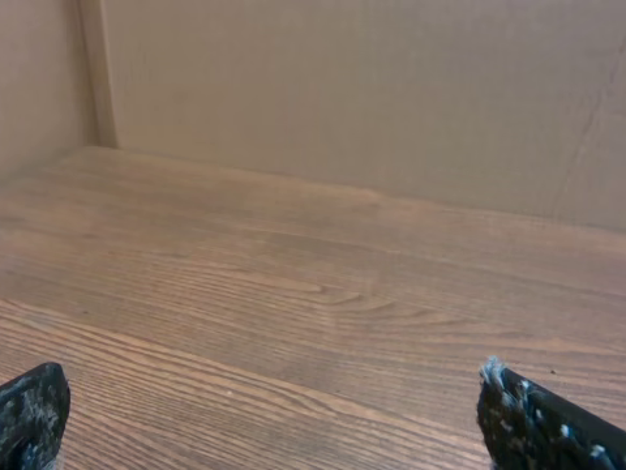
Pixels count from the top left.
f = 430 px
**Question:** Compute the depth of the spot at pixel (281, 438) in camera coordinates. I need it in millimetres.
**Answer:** 267 millimetres

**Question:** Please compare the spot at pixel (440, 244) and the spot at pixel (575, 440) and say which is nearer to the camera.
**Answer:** the spot at pixel (575, 440)

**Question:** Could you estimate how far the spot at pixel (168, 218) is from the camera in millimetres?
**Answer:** 501 millimetres

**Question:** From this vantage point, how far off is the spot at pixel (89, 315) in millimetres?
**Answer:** 344 millimetres

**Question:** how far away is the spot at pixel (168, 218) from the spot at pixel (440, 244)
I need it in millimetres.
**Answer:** 320 millimetres

